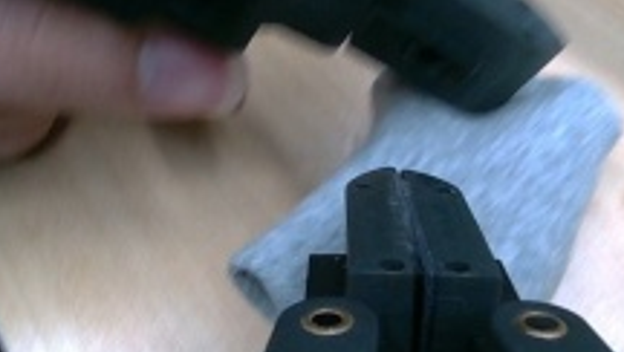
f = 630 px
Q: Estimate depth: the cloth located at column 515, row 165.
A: ~10.2cm
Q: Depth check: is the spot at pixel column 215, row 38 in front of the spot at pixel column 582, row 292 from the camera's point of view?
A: yes
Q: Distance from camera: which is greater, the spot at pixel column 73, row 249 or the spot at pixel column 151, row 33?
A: the spot at pixel column 73, row 249
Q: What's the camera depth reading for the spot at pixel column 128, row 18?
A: ~11.1cm
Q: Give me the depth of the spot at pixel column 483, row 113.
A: ~11.3cm
